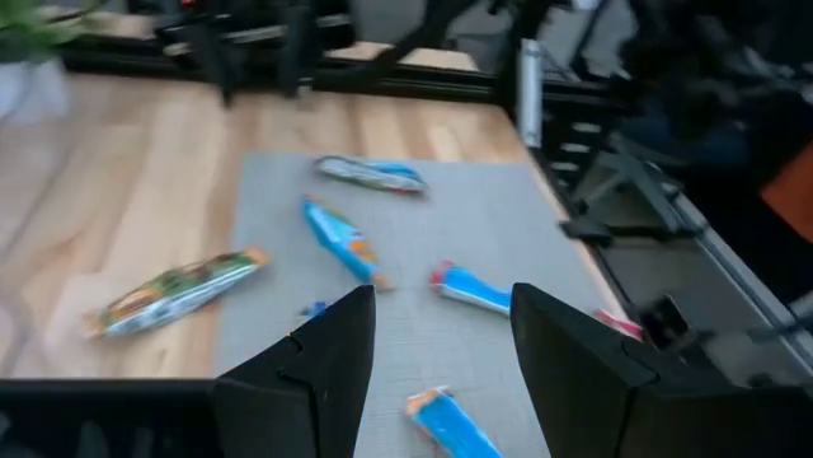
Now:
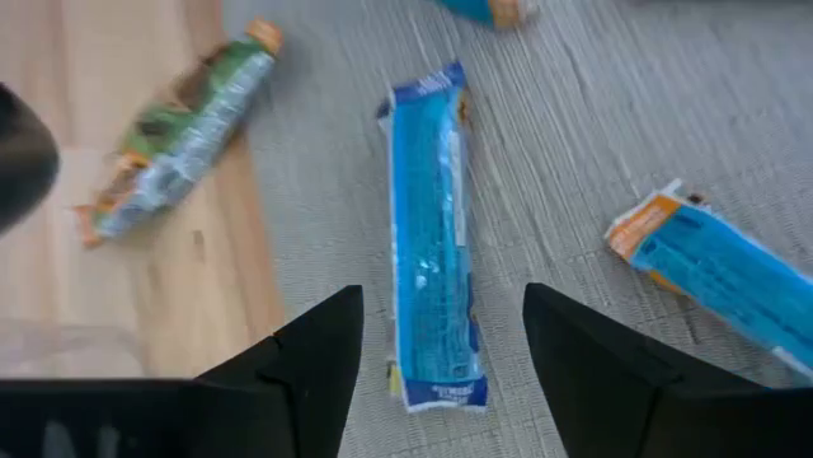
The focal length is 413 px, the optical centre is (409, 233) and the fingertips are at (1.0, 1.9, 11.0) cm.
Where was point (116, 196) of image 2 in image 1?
[127, 312]
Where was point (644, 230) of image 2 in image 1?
[422, 404]
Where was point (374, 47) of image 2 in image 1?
[313, 279]
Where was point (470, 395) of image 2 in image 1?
out of view
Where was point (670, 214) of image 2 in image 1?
[435, 398]
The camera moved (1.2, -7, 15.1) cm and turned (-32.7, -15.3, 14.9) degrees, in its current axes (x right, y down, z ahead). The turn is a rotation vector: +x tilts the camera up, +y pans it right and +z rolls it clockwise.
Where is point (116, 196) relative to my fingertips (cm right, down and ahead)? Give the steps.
In image 1: (127, 312)
Lens distortion: small
Corrected for the turn = (127, 312) rotated by (32.7, 15.3, -14.9) degrees = (261, 125)
Shift in x = 261 − 116 = 145 px
Pixels from centre = 261 − 409 = -148 px
Depth = (focal length × move right − pixels from centre × move ahead) ÷ shift = (413 × 1.2 − (-148) × 15.1) ÷ 145 = (495.6 − (-2234.8)) ÷ 145 = 2730.4 ÷ 145 = 18.8 cm
Right of the camera ≈ -13.5 cm
Down from the camera ≈ -1.7 cm
From the fingertips = (right, down, depth) − fingertips = (-13.5, -1.7, 18.8) − (1.0, 1.9, 11.0) = (-14.5, -3.6, 7.8) cm
Would closing now pinch that exact spot? no
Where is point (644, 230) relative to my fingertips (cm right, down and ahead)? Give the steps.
In image 1: (422, 404)
Lens distortion: small
Corrected for the turn = (422, 404) rotated by (32.7, 15.3, -14.9) degrees = (547, 138)
Shift in x = 547 − 644 = -97 px
Pixels from centre = 547 − 409 = 138 px
Depth = (focal length × move right − pixels from centre × move ahead) ÷ shift = (413 × 1.2 − 138 × 15.1) ÷ (-97) = (495.6 − 2083.8) ÷ (-97) = -1588.2 ÷ (-97) = 16.4 cm
Right of the camera = (x − centre x) × depth ÷ focal length = (644 − 409) × 16.4 ÷ 413 = 9.3 cm
Down from the camera = (y − centre y) × depth ÷ focal length = (230 − 233) × 16.4 ÷ 413 = -0.1 cm
From the fingertips = (right, down, depth) − fingertips = (9.3, -0.1, 16.4) − (1.0, 1.9, 11.0) = (8.3, -2.0, 5.4) cm
Would closing now pinch that exact spot? no
